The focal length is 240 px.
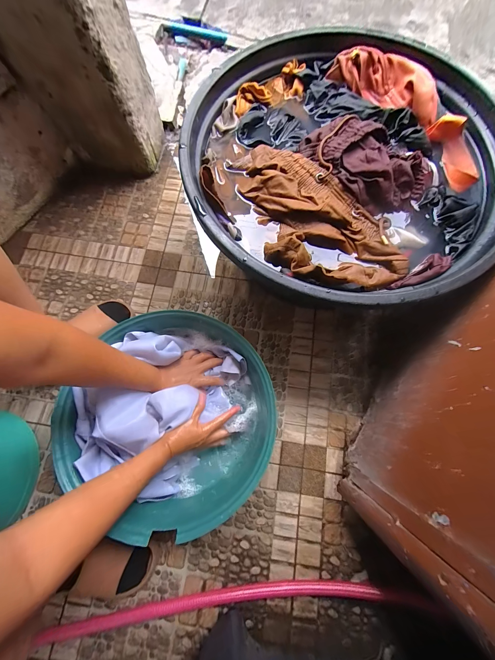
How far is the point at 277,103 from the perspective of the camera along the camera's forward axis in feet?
1.558

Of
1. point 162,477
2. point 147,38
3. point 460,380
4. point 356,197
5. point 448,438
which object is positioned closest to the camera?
point 448,438

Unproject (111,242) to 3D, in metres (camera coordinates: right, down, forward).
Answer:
(-0.358, -0.230, 0.634)

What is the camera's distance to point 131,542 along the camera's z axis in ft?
1.169

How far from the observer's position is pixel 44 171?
24.46 inches

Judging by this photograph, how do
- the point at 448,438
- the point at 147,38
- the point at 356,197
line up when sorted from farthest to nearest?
the point at 147,38, the point at 356,197, the point at 448,438

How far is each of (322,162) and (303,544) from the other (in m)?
0.695

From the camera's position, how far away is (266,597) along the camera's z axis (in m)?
0.427

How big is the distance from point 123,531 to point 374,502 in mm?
366

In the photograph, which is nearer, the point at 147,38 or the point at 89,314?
the point at 89,314

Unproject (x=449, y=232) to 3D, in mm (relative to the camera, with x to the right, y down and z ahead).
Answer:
(338, -162, 404)

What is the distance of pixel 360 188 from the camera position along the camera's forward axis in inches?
15.72

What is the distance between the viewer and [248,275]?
0.610 metres

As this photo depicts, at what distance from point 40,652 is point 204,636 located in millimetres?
275

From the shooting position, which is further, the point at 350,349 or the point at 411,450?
the point at 350,349

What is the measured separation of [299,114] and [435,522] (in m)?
0.655

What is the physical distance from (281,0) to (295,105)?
78.4cm

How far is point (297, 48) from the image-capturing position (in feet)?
1.541

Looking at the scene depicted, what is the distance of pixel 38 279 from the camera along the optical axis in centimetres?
60.5

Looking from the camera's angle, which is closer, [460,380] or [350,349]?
[460,380]

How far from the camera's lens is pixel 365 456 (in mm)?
403

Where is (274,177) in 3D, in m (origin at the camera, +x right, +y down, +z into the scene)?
(0.045, -0.254, 0.402)

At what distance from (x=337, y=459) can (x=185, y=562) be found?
34.8 cm
